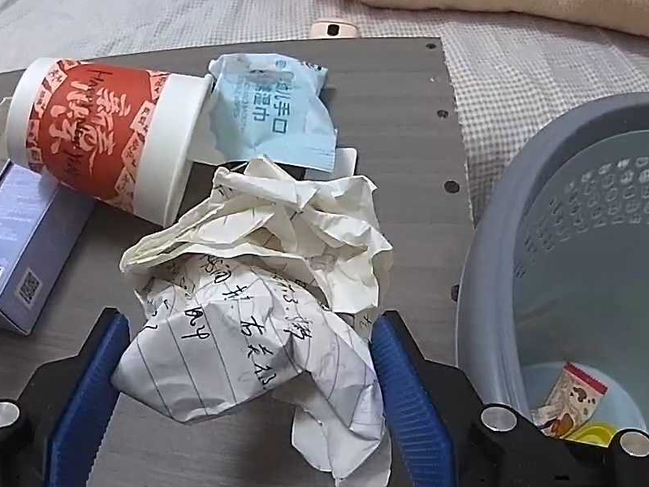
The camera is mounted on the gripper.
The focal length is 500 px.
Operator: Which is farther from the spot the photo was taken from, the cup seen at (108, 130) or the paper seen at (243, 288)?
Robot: the cup
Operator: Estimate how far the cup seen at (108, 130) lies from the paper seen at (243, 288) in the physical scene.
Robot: roughly 10.4 cm
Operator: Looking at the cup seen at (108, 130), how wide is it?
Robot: roughly 5.6 cm
